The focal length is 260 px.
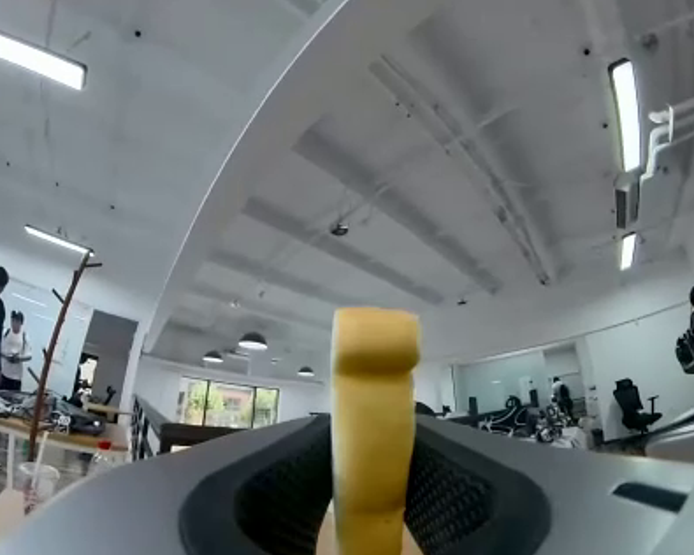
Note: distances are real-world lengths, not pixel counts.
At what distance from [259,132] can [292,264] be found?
4068 mm

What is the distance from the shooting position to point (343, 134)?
2.613 meters

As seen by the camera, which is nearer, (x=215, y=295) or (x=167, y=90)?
(x=167, y=90)

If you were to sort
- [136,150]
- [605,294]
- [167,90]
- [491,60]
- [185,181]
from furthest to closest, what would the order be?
1. [605,294]
2. [185,181]
3. [136,150]
4. [167,90]
5. [491,60]

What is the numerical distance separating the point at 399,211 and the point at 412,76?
6.114 ft

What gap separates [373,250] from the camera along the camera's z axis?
15.135 ft

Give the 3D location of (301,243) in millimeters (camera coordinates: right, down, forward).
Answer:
(-749, -565, 4317)

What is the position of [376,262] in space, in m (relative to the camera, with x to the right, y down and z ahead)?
(0.560, -0.285, 4.966)

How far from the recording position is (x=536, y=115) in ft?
6.600

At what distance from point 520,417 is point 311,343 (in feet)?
20.092

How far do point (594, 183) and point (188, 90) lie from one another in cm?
478.3

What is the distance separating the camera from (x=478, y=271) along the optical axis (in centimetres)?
497.9

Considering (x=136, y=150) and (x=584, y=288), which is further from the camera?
(x=584, y=288)

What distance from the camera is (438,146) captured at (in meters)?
2.319

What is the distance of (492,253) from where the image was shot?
4.456m

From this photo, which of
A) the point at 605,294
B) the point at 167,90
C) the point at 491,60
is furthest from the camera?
the point at 605,294

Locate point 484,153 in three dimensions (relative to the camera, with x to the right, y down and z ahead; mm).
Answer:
(1387, -1286, 2402)

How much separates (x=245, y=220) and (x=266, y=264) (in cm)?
125.7

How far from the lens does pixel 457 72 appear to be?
5.978ft

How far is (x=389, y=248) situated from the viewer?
4.573 metres

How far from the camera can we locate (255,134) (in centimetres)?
105.6

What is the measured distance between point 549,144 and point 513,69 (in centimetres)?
101.4

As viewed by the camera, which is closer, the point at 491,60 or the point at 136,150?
the point at 491,60
